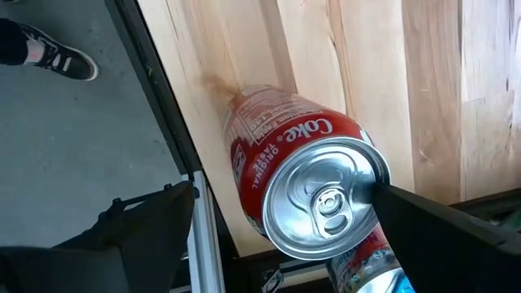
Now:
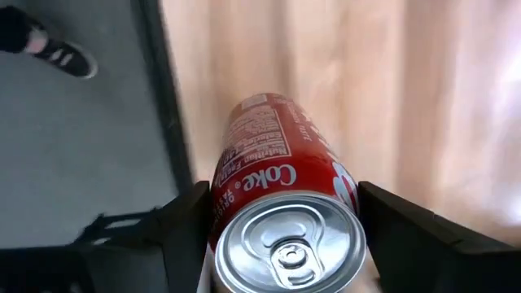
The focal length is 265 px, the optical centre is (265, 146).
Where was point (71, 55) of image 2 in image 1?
[69, 59]
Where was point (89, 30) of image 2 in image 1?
[81, 31]
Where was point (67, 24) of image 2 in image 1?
[59, 27]
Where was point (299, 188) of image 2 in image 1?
moved
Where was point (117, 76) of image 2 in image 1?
[117, 73]
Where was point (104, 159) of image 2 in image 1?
[119, 158]
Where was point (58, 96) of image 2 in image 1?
[64, 103]
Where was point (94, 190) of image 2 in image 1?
[116, 191]
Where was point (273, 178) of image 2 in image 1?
moved
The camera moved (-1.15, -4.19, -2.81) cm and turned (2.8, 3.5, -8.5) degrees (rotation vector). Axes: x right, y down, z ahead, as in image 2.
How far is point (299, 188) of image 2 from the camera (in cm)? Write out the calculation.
In image 1: it moved, so can't triangulate
Depth ≈ 8.1 cm
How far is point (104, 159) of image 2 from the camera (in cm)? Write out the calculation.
In image 1: (119, 158)
Lens distortion: small
Corrected for the turn = (119, 158) rotated by (-2.8, -3.5, 8.5) degrees = (96, 148)
Disparity in y = 148 − 159 = -11 px
Pixels from centre = 148 − 146 = 2 px
Depth = (focal length × move down − pixels from centre × move ahead) / disparity = (265 × (-4.19) − 2 × (-2.81)) / (-11) = (-1110.35 − (-5.62)) / (-11) = -1104.73 / (-11) = 100.4 cm
